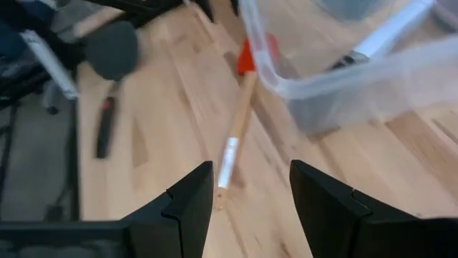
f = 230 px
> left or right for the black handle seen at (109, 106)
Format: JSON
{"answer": "left"}
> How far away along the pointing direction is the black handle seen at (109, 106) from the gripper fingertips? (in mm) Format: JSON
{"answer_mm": 323}
